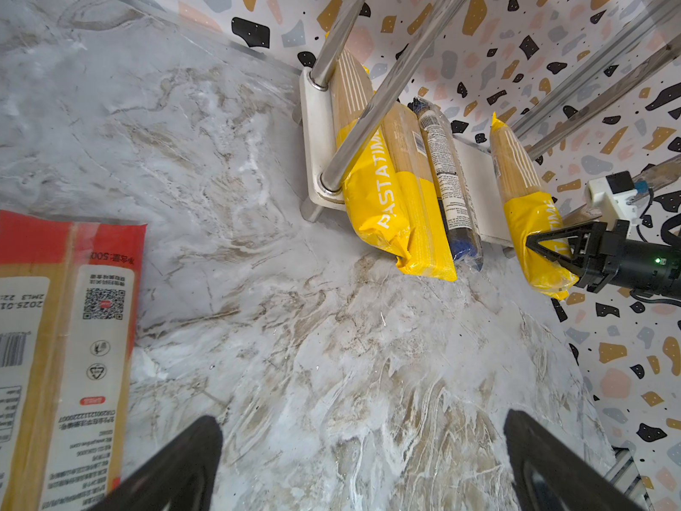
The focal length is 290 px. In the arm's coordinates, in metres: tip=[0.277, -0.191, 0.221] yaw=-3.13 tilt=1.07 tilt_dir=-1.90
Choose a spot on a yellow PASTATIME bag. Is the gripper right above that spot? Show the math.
Yellow PASTATIME bag: at (533, 215)
Spot straight below the gripper: (234, 439)
Error right in the image ≈ 0.327 m
Error up in the image ≈ 0.261 m
Image right, in the arm's axes = (cos(yaw), sin(yaw)) = (cos(-3.13), sin(-3.13)) = (-1.000, -0.012)
Image up, in the arm's axes = (-sin(yaw), cos(yaw)) = (0.012, -1.000)
Move = error right × image right + error up × image up = 0.327 × (-1.000, -0.012) + 0.261 × (0.012, -1.000) = (-0.324, -0.265) m
Target = tip + move = (0.277, -0.191) + (-0.324, -0.265) = (-0.047, -0.456) m
Distance to move = √((-0.324)² + (-0.265)²) = 0.419 m
Lined up (within 0.02 m)? 0.419 ≥ 0.02, so no
